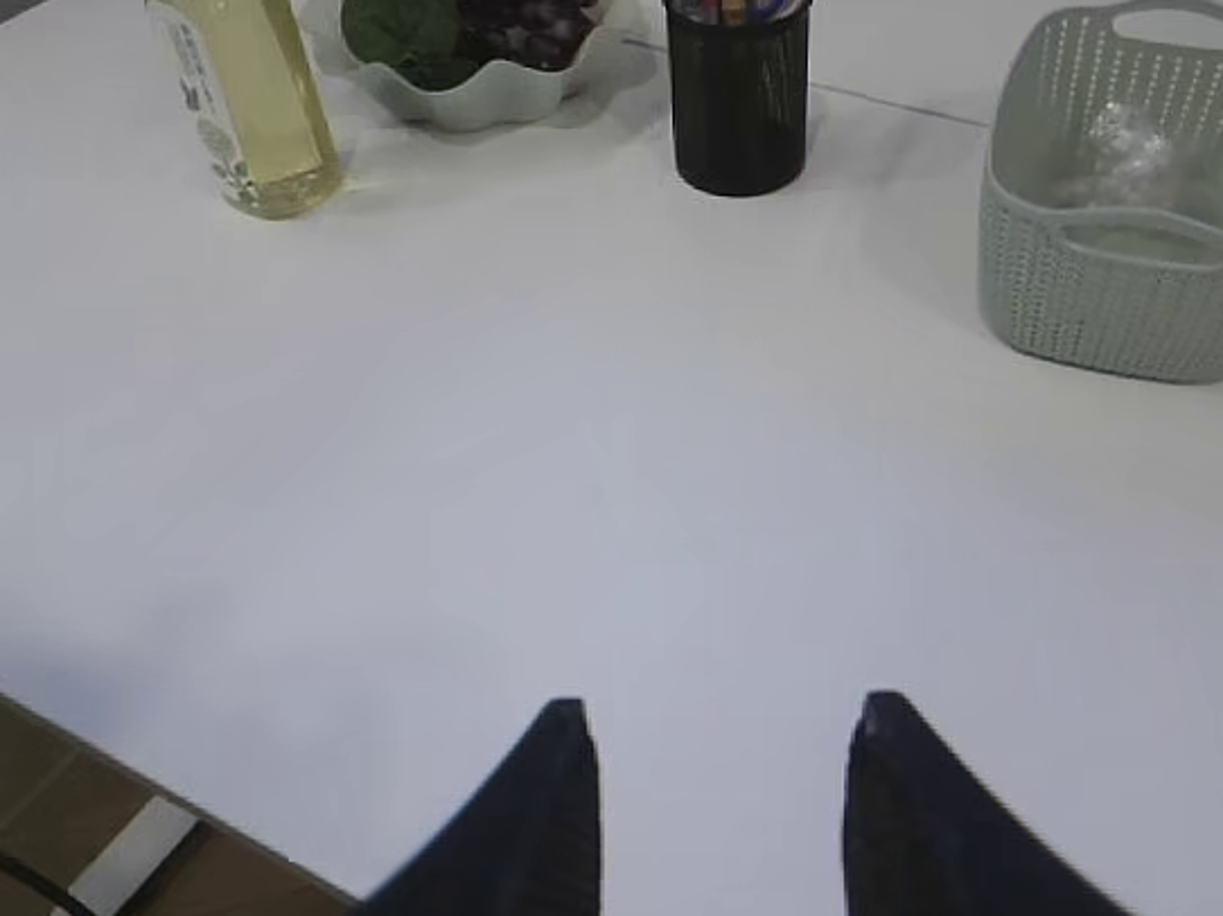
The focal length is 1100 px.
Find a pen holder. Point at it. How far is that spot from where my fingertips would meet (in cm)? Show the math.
Where the fingertips would meet: at (716, 727), depth ≈ 12.1 cm
Pen holder: at (738, 75), depth ≈ 59.7 cm
Forward = object depth − fingertip depth = 59.7 − 12.1 = 47.6 cm
Right of the fingertips ≈ 0.8 cm
Down from the fingertips ≈ -25.1 cm
Total distance = √(forward² + right² + down²) = √(47.6² + 0.8² + (-25.1)²) = 53.8 cm
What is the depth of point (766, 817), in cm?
38.5
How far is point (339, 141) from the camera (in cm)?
70.5
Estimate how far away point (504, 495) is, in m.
0.49
